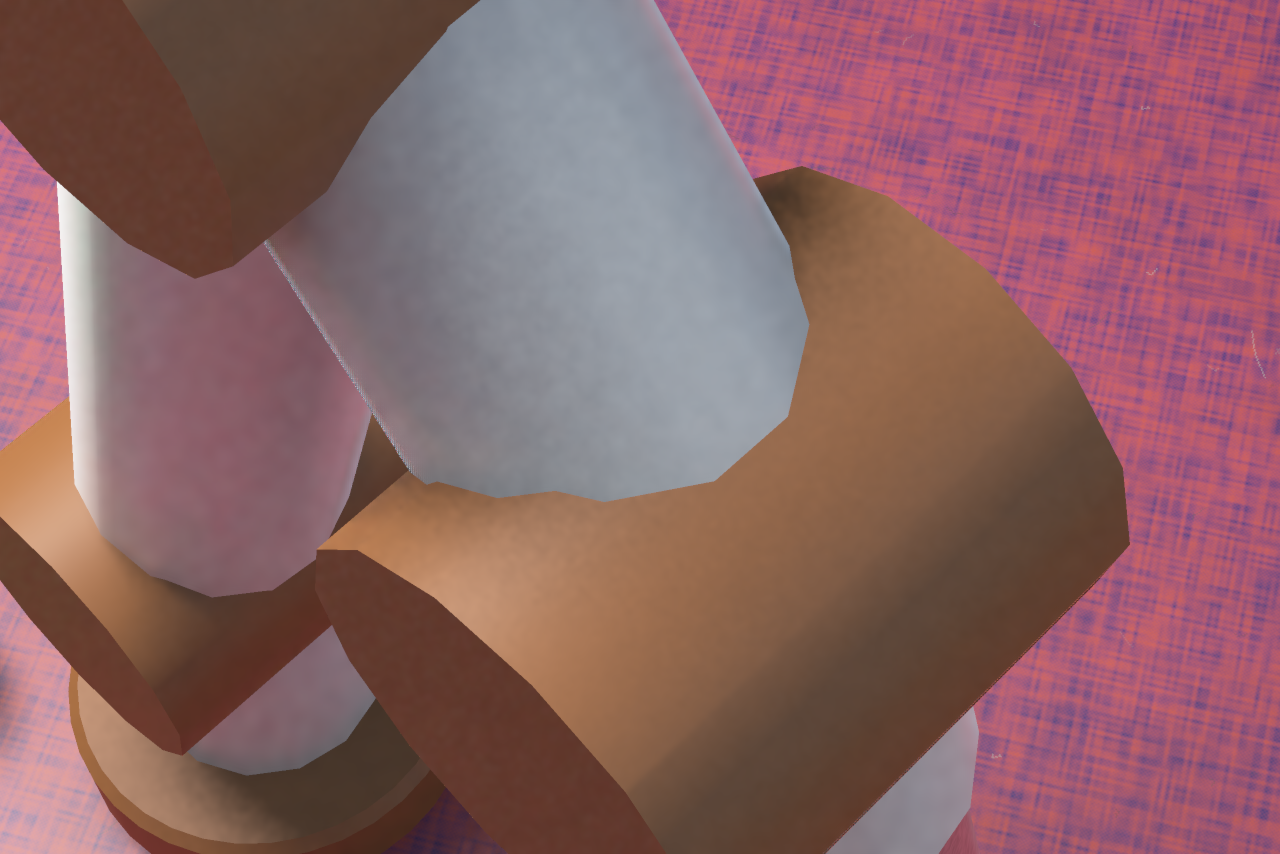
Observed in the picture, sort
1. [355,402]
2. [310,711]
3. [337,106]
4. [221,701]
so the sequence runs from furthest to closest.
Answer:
1. [310,711]
2. [221,701]
3. [355,402]
4. [337,106]

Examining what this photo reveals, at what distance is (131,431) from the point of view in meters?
0.652

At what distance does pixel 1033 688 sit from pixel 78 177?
1.828 ft

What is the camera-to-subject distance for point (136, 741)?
0.911 m

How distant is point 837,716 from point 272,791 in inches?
18.54

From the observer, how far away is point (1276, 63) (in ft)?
3.574

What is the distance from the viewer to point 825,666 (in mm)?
460

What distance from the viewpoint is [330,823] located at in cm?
89.4

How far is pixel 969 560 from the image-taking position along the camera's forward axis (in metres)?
0.474

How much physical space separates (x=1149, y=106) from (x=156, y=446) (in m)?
0.556

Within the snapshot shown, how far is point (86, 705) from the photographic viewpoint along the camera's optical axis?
918 mm

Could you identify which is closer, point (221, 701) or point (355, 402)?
point (355, 402)

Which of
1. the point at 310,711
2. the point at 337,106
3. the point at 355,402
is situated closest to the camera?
the point at 337,106

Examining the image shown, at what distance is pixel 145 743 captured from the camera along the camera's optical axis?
35.84 inches

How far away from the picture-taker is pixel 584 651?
1.457 ft

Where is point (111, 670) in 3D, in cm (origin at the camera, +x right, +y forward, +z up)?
(-15.9, 79.8, -7.3)

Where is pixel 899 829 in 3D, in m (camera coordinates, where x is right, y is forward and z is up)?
(0.051, 0.521, -0.079)

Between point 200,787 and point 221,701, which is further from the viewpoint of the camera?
point 200,787

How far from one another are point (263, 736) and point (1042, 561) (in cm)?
44.7

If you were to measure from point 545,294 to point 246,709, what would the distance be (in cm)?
44.6

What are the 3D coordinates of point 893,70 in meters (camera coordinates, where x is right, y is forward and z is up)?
(0.104, 1.093, 0.147)

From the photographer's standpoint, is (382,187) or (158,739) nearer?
(382,187)

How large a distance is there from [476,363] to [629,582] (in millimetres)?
45
